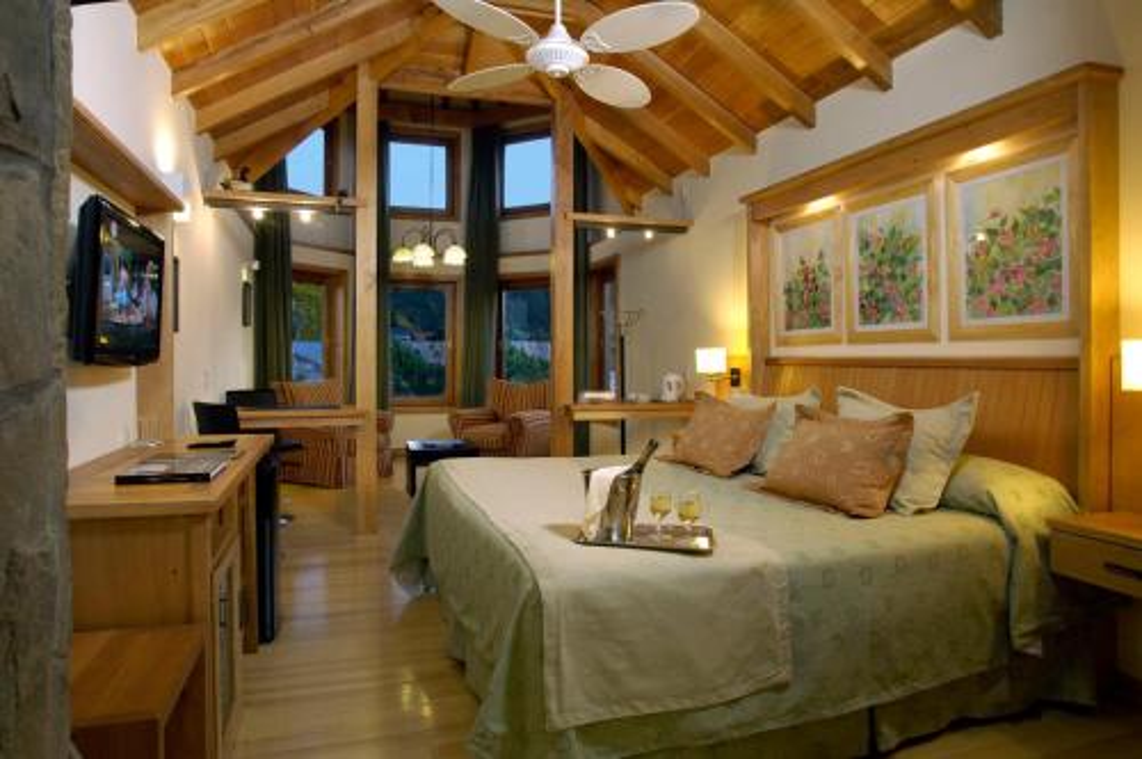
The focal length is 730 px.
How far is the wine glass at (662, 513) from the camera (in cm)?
227.8
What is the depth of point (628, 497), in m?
2.221
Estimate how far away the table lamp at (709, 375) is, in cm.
495.7
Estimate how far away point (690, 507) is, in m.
2.252
